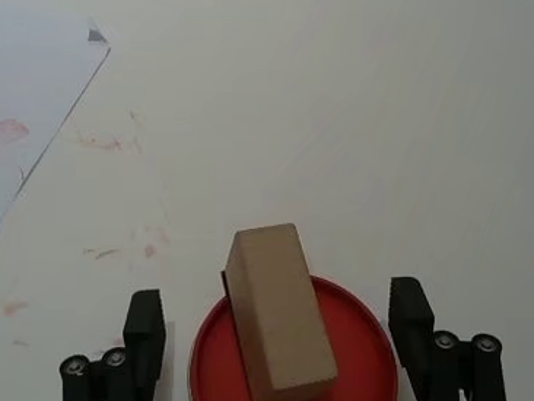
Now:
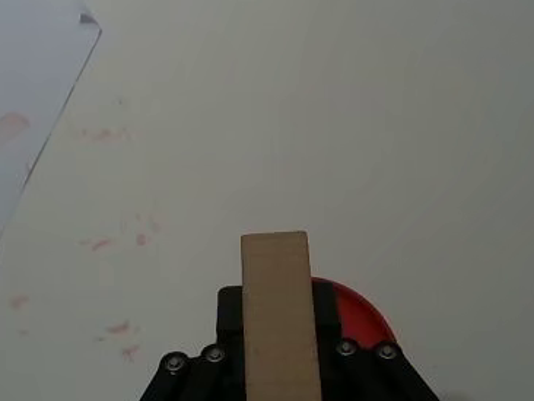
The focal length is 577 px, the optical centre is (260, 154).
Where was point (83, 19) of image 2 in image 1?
[92, 36]
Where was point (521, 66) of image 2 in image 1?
[527, 110]
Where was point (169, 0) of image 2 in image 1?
[180, 26]
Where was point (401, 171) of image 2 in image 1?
[417, 200]
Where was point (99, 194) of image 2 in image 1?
[101, 205]
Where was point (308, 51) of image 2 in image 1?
[320, 82]
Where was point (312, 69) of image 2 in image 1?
[324, 99]
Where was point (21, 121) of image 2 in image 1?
[19, 127]
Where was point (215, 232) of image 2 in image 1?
[224, 250]
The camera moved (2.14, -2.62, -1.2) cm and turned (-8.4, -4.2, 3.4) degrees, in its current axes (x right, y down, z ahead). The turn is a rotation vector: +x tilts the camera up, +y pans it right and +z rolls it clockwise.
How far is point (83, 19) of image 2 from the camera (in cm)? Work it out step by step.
Match in image 1: (92, 36)
Lens distortion: small
Without the rotation = (92, 36) rotated by (8.4, 4.2, -3.4) degrees = (122, -43)
Disparity in y = -43 - 19 = -62 px
Pixels from centre = -43 - 154 = -197 px
Depth = (focal length * move down - pixels from centre * move ahead) / disparity = (577 * (-2.62) - (-197) * (-1.2)) / (-62) = (-1511.74 - 236.4) / (-62) = -1748.14 / (-62) = 28.2 cm
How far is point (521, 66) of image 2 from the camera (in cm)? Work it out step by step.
Match in image 1: (527, 110)
Lens distortion: small
Without the rotation = (527, 110) rotated by (8.4, 4.2, -3.4) degrees = (582, 2)
Disparity in y = 2 - 66 = -64 px
Pixels from centre = 2 - 154 = -152 px
Depth = (focal length * move down - pixels from centre * move ahead) / disparity = (577 * (-2.62) - (-152) * (-1.2)) / (-64) = (-1511.74 - 182.4) / (-64) = -1694.14 / (-64) = 26.5 cm
